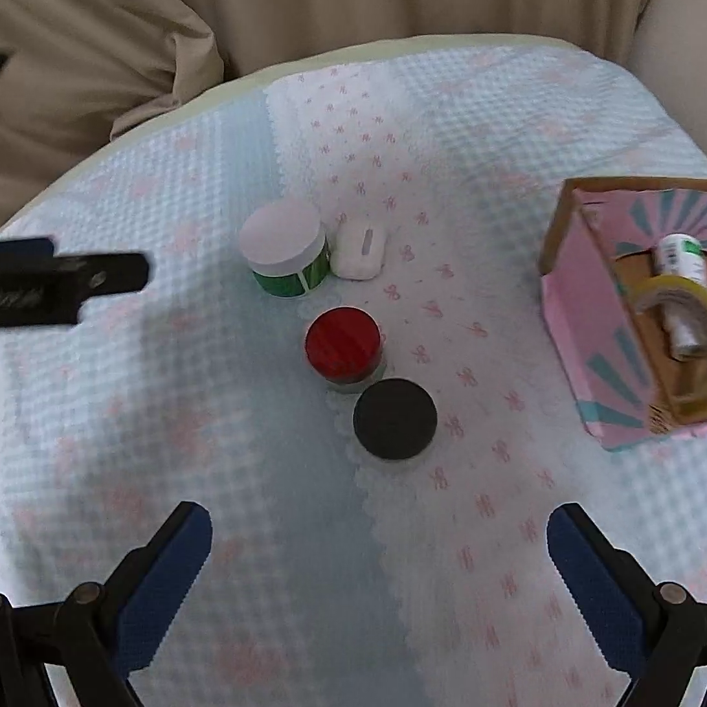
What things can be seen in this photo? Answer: Lidded containers, a small white item, an open box holding things, patterned cloth, brown fabric, gripper parts
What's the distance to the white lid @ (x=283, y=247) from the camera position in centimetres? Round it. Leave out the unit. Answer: 28
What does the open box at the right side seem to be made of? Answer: Cardboard
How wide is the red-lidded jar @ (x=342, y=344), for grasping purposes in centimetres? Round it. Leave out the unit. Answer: 6
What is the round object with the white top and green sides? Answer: It is a small tub or jar with a white lid.
